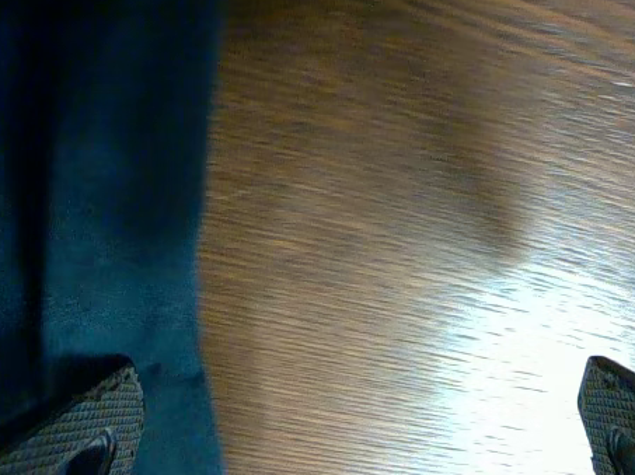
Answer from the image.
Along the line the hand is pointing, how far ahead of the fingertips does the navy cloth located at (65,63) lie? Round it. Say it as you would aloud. Two centimetres.
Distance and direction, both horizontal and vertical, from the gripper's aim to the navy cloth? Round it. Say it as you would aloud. Left six centimetres, up six centimetres.
